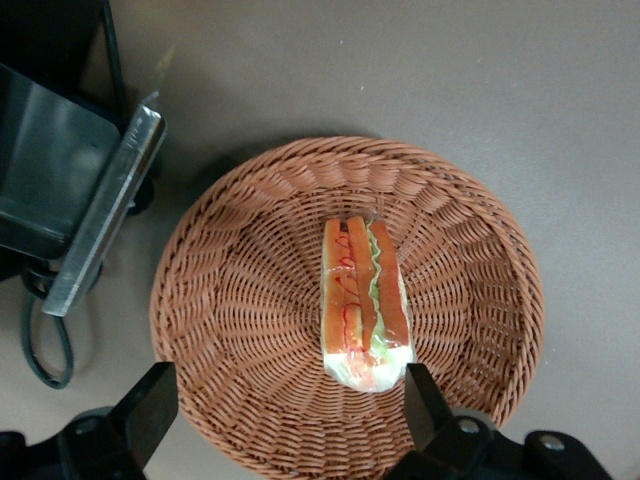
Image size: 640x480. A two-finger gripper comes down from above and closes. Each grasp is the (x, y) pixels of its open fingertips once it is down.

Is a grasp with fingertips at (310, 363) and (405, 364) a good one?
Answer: Yes

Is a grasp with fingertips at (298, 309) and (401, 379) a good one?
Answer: Yes

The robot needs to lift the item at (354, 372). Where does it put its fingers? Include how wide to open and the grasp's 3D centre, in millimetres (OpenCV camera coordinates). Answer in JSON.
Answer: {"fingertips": [[304, 331], [428, 324]], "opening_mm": 74, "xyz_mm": [26, 49, 231]}

